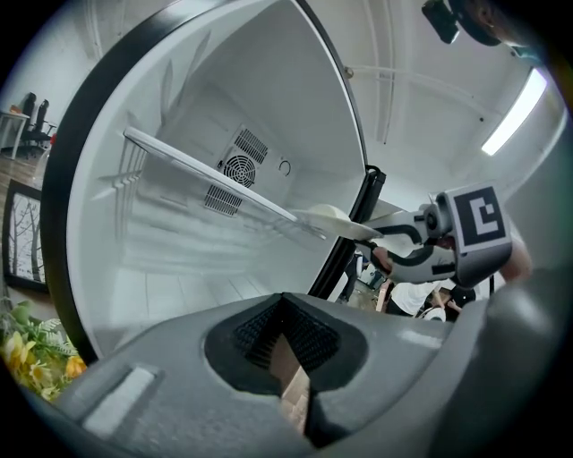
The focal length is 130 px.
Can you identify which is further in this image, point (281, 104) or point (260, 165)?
point (260, 165)

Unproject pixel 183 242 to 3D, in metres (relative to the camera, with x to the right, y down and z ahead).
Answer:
(-0.222, 0.034, 0.257)

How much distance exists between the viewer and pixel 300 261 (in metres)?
0.34

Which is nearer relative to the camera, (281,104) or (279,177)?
(281,104)

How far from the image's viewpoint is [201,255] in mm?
297

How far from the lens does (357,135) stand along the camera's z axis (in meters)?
0.20

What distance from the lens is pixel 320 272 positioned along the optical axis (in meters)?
0.32

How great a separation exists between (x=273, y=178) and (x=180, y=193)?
0.24m

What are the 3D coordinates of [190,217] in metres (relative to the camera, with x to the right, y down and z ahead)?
(-0.201, -0.020, 0.254)

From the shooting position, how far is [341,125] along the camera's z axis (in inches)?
7.75

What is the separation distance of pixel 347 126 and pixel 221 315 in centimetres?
30.2

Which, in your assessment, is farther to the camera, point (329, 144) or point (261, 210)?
point (261, 210)

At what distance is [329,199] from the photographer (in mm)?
343

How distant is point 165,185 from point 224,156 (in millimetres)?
131

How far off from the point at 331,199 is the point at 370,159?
9.447 feet

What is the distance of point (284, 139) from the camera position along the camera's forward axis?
12.08 inches

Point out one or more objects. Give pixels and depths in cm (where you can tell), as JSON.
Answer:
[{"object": "fan grille", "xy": [242, 146], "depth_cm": 27.3}, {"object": "plate", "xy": [334, 215]}]

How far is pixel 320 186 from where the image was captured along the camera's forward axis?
365mm
